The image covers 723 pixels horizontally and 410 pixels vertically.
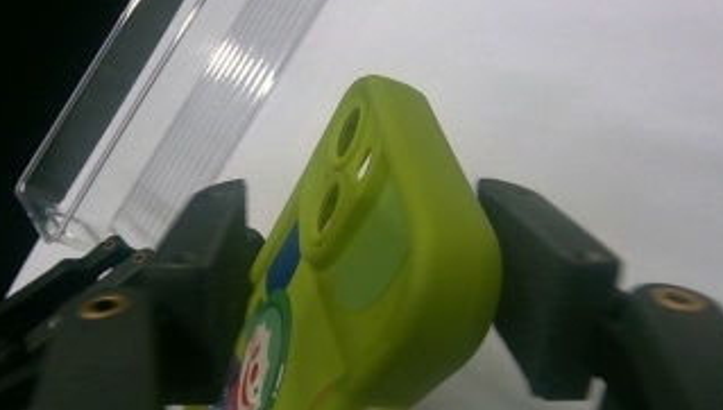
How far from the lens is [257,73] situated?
1.160ft

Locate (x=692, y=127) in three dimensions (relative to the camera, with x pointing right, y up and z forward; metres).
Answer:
(0.116, 0.027, 0.182)

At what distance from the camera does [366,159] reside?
91mm

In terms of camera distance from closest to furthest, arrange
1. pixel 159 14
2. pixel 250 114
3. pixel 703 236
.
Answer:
pixel 703 236 < pixel 250 114 < pixel 159 14

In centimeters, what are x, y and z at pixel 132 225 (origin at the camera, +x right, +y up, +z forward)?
(-17.5, -1.5, 36.3)

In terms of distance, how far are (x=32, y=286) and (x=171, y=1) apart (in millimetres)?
297

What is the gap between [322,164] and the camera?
12.2 centimetres

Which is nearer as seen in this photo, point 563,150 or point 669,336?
point 669,336

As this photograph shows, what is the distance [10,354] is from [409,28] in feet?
0.807

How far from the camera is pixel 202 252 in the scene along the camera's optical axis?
0.078 meters

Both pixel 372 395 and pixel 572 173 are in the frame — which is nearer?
pixel 372 395

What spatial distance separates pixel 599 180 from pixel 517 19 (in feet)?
0.318

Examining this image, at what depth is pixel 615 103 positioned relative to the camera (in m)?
0.202

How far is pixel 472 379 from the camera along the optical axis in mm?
185

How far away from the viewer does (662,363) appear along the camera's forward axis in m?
0.064

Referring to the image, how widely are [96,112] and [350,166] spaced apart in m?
0.338

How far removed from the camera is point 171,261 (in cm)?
7.5

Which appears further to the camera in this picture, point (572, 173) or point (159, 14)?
point (159, 14)

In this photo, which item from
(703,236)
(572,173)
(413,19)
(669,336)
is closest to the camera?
(669,336)

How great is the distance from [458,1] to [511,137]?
3.81 inches

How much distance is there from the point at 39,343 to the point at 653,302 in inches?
6.42

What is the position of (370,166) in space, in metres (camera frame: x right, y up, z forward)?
(0.001, 0.007, 0.092)

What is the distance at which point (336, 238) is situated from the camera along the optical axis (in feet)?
0.345
